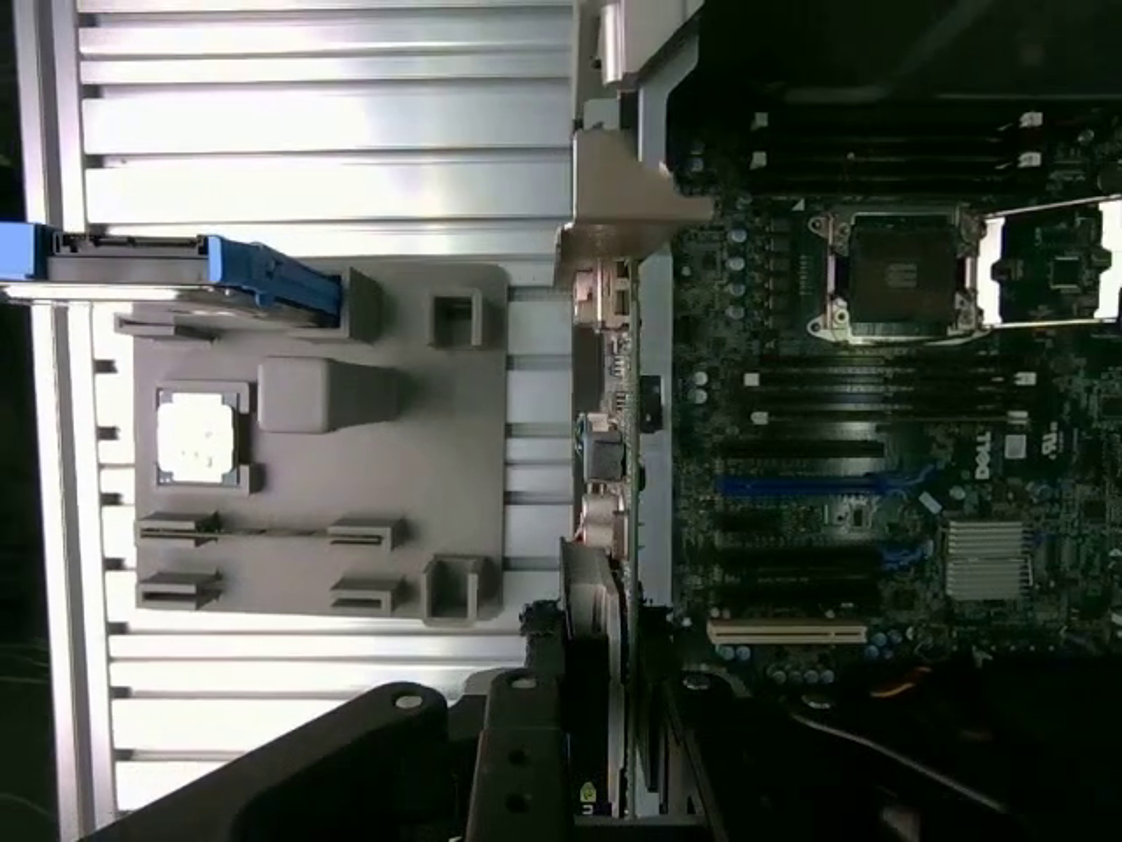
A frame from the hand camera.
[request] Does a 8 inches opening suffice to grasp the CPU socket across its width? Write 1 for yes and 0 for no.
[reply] 1
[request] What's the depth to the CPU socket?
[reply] approximately 14.8 inches
